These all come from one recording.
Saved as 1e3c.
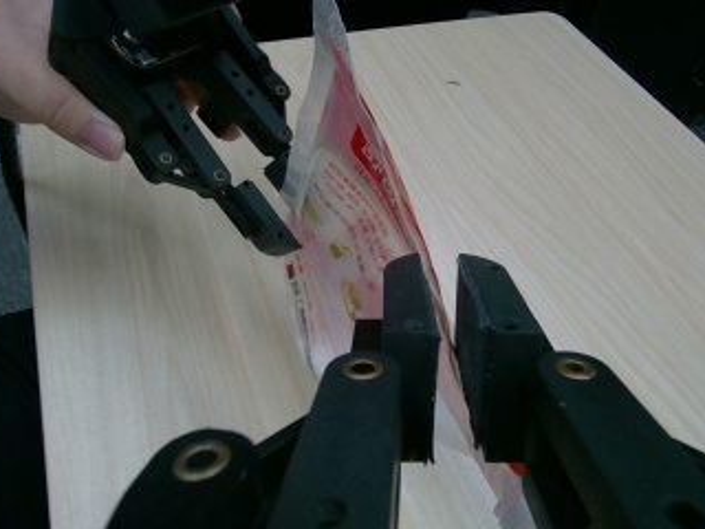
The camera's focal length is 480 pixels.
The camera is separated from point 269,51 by 48 centimetres.
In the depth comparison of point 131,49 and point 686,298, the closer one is point 131,49.
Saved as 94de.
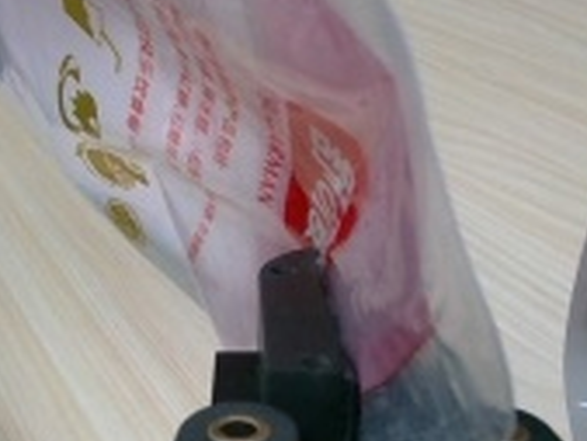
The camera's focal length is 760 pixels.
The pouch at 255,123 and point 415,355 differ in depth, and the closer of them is point 415,355.
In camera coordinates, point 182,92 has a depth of 14 centimetres.
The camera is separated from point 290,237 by 13 centimetres.
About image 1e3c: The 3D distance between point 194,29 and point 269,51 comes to 29 centimetres.
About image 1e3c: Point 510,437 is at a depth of 8 centimetres.
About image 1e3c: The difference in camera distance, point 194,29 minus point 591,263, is -14 centimetres.
